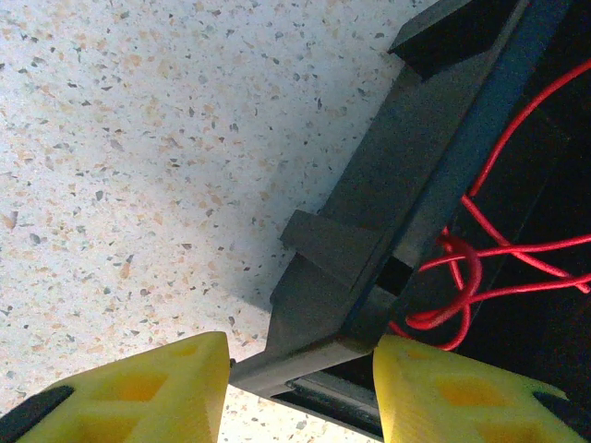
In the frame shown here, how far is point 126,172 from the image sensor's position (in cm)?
13.1

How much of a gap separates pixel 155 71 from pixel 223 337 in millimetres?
99

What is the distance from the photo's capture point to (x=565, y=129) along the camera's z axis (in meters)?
0.179

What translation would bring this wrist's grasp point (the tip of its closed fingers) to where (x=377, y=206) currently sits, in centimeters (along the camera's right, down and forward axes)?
(2.4, -3.9, 1.9)

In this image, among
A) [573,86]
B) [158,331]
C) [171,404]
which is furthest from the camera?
[573,86]

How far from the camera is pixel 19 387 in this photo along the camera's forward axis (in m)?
0.129

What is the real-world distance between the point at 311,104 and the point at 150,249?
8.6 centimetres

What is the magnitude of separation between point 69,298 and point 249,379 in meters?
0.074

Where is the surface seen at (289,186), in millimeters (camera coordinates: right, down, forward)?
(-2, -14, 149)

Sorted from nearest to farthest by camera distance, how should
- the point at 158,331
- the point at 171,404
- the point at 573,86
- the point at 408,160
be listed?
1. the point at 171,404
2. the point at 408,160
3. the point at 158,331
4. the point at 573,86

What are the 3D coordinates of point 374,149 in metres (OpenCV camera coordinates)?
(0.031, -0.028, 0.139)

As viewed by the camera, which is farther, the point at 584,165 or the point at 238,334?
the point at 584,165

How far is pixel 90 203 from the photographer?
0.129m

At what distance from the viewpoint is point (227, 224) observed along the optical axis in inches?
5.64

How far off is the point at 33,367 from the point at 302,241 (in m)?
0.108

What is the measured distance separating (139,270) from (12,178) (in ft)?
0.172

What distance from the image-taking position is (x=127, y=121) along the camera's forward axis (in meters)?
0.129

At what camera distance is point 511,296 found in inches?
6.61

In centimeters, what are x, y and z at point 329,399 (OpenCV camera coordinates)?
(1.1, 6.0, 12.1)

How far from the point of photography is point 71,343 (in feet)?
0.433

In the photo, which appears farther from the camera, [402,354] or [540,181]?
[540,181]

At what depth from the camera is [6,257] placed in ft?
0.405

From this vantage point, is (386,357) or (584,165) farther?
(584,165)

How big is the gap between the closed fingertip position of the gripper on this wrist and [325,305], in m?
0.016

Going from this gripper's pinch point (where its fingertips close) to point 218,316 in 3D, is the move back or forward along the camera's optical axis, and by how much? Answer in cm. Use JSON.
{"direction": "forward", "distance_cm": 5.3}

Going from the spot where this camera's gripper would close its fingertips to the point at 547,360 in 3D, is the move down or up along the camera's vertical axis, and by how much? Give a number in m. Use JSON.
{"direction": "down", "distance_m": 0.022}

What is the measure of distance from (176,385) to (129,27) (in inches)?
4.80
